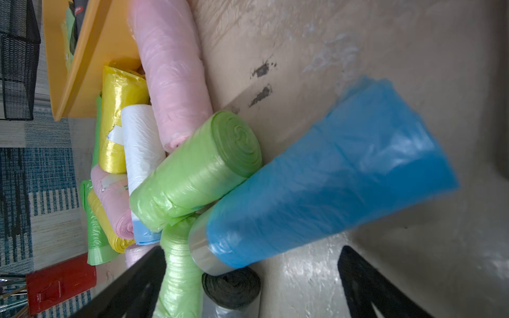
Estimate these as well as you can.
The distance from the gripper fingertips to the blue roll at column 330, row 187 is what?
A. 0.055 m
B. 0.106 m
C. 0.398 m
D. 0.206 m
A
